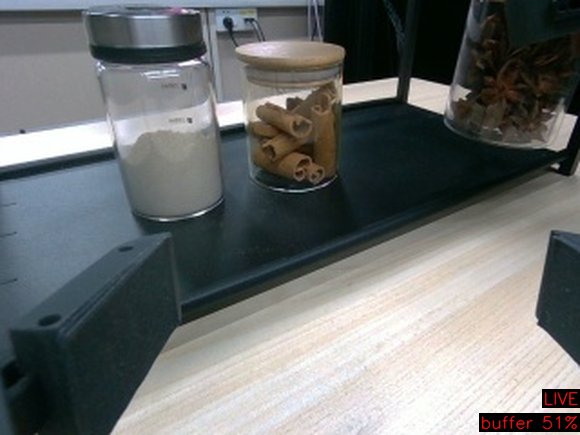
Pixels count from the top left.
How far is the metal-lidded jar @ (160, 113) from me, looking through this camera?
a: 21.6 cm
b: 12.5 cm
a
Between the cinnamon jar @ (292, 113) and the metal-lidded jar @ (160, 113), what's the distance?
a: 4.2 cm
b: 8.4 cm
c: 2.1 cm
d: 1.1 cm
b
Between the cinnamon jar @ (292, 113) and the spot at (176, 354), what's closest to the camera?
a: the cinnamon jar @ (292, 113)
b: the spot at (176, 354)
b
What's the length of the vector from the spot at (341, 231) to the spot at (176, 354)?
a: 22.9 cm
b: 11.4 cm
b
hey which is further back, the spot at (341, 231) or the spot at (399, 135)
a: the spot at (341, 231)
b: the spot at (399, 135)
b
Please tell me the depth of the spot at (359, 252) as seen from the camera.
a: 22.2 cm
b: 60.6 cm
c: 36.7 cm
a
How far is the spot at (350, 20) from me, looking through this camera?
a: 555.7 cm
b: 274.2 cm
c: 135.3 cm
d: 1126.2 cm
c
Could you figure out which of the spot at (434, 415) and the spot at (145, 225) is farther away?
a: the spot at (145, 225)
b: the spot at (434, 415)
a
